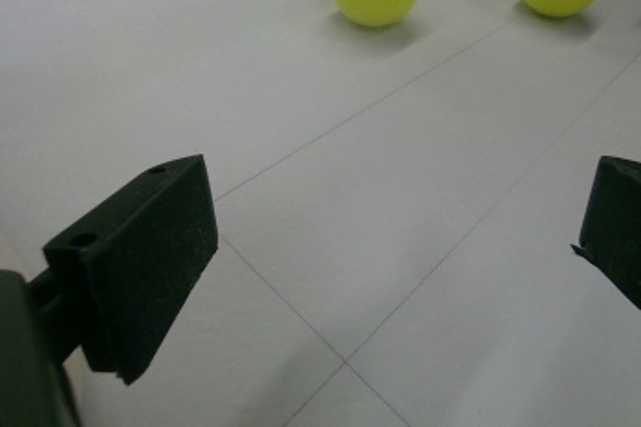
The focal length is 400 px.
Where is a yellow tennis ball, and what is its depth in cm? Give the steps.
Position in the image: (374, 6)
Endpoints: (339, 7), (412, 7)
Apparent size = 412 - 339 = 73 px
Real size: about 5.0 cm
Depth = focal length * real size / apparent size = 400 * 5.0 / 73 = 27.4 cm
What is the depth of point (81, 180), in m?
0.176
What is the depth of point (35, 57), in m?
0.230
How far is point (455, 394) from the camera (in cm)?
13.4
